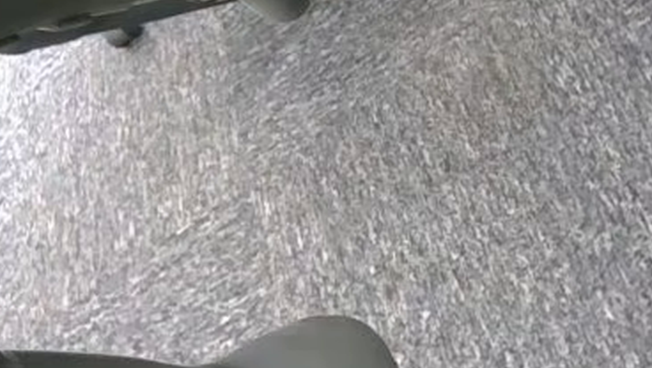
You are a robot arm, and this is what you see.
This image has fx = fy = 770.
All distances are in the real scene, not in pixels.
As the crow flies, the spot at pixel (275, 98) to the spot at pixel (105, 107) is 340 mm.
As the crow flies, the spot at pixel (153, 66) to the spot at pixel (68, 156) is 191 mm.
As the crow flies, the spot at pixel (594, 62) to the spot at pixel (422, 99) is 190 mm.
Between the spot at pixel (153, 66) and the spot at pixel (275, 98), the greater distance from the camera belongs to the spot at pixel (153, 66).
